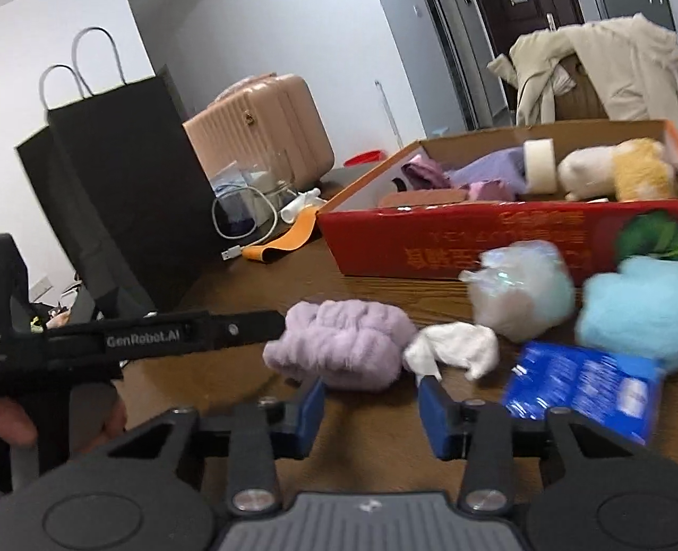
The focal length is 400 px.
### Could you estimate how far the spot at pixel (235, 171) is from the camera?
25.2 inches

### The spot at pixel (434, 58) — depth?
112.3 inches

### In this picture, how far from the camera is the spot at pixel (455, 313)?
10.9 inches

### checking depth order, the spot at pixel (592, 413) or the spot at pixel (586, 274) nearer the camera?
the spot at pixel (592, 413)

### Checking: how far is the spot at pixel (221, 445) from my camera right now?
3.4 inches

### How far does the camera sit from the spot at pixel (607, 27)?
27.5 inches

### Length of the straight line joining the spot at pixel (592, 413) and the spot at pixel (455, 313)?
5.8 inches

